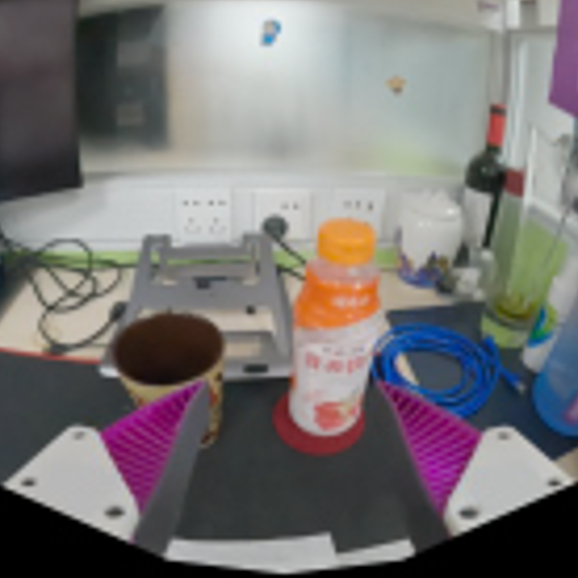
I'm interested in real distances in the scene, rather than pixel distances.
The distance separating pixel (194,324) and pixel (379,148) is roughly 16 in.
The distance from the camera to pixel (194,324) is 12 in.
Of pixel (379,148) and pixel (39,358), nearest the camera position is pixel (39,358).
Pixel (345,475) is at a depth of 11 in.
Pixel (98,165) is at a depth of 20 in.
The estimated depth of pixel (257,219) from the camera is 21 in.
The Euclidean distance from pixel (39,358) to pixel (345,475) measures 14 in.
